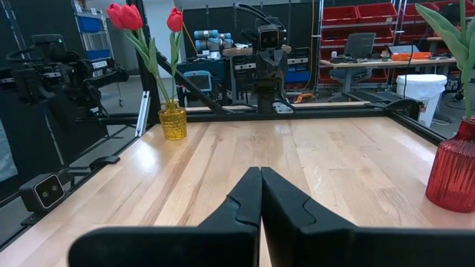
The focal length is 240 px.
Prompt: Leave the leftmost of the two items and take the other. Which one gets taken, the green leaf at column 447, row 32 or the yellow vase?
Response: the green leaf

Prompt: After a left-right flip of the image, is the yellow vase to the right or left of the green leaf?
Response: right

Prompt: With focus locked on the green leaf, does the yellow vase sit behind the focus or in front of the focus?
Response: behind the focus

